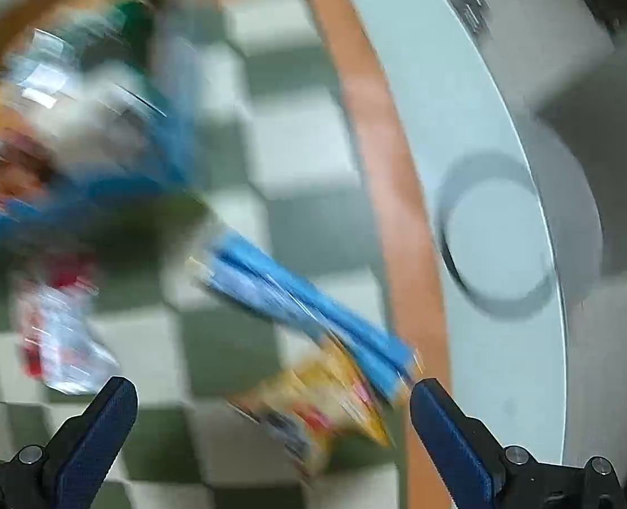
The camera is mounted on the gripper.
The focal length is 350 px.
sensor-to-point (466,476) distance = 0.067 m
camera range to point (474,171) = 0.259 m
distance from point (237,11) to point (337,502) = 0.452 m
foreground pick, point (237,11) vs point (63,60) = point (63,60)
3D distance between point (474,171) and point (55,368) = 0.391 m
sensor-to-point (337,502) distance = 0.222 m
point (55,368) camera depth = 0.225 m
